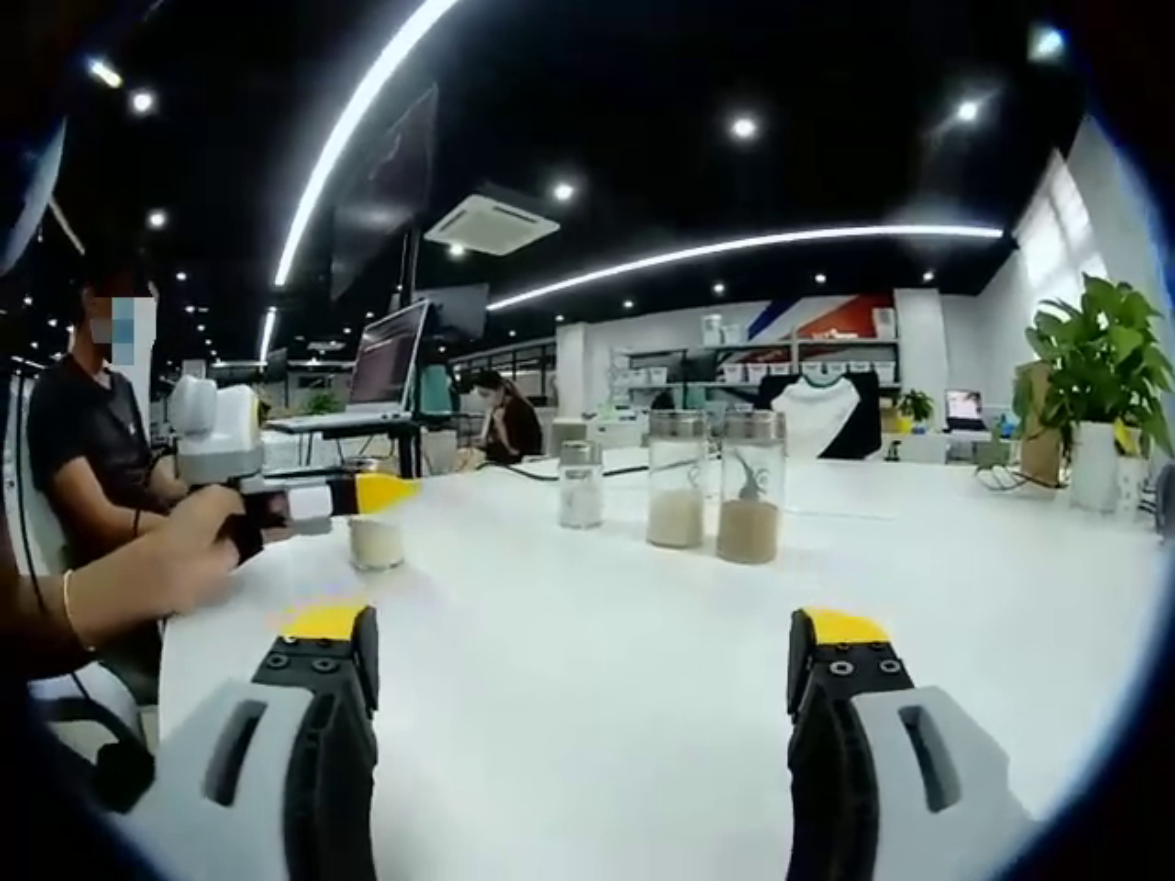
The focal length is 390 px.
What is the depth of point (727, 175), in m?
2.55
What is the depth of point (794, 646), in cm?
8.6
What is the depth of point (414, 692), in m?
0.14
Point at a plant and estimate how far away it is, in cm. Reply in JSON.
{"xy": [915, 404], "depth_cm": 211.1}
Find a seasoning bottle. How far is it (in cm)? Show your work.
Pixel: (674, 430)
Endpoints: (650, 478), (703, 480)
Apparent span = √((703 - 650)² + (480 - 478)²) = 53 px
Actual span ≈ 4.7 cm
Depth = focal length · actual span / apparent span = 390 · 4.7 / 53 = 34.6 cm
